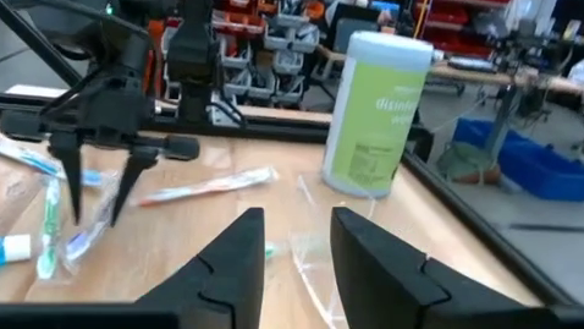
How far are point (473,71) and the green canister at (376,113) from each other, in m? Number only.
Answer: 2.217
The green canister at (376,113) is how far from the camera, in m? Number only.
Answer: 0.516
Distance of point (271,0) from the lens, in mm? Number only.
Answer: 2144
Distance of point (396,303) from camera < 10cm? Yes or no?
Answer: yes
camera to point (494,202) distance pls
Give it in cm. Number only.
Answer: 263.6
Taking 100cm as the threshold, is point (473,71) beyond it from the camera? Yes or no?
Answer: yes
